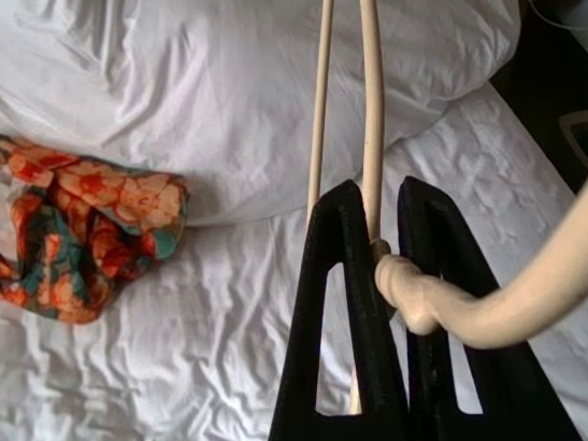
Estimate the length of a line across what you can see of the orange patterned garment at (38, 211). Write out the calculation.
True size: about 22.1 cm
Opposite edges: (17, 304), (53, 150)
Size in pixels = sqrt((53 - 17)^2 + (304 - 150)^2) = 158 px
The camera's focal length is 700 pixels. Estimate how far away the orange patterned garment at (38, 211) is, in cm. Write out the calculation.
Depth = focal length * true size / size in pixels = 700 * 22.1 / 158 = 97.9 cm
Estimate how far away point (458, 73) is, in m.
1.15
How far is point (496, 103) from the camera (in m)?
1.27
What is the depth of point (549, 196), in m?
1.09
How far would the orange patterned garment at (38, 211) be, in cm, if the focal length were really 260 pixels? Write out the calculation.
Depth = focal length * true size / size in pixels = 260 * 22.1 / 158 = 36.4 cm
